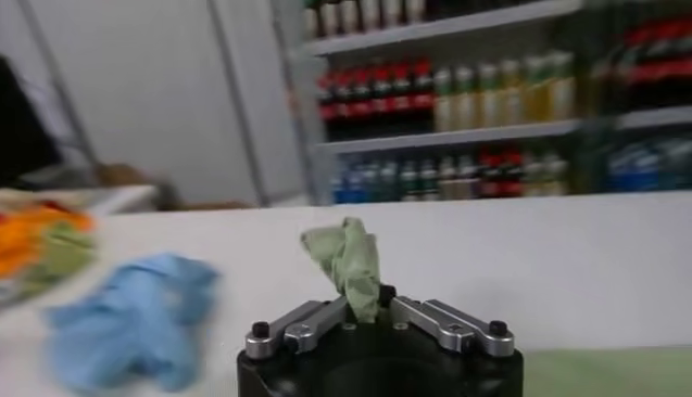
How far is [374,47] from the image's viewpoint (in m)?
1.504

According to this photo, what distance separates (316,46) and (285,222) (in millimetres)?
845

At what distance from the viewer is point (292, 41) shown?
49.41 inches

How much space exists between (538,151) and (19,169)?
5.694 feet

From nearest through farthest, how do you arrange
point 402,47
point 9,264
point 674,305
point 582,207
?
point 674,305 → point 582,207 → point 9,264 → point 402,47

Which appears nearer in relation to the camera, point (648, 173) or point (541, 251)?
point (541, 251)

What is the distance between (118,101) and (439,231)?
7.877 ft

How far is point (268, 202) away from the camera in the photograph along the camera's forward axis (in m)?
2.308

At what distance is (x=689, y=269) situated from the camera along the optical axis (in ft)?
1.280

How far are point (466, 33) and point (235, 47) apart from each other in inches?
47.60

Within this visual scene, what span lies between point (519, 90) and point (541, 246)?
881 mm

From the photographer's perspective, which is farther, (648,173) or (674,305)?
(648,173)

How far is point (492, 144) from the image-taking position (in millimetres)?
1392

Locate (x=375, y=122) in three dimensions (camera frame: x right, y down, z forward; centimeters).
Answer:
(10.9, -28.3, 133.7)

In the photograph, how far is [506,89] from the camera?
3.898 feet

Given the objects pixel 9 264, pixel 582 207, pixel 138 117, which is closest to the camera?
pixel 582 207

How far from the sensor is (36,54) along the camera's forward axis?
7.247 ft

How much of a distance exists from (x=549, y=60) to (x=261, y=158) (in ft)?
5.175

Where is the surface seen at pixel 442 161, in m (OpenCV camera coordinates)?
(0.388, -0.150, 1.442)

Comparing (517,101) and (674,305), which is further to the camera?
(517,101)

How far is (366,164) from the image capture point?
1517 mm

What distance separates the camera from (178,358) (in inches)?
13.76

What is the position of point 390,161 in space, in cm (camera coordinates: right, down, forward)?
(18.5, -15.5, 149.4)
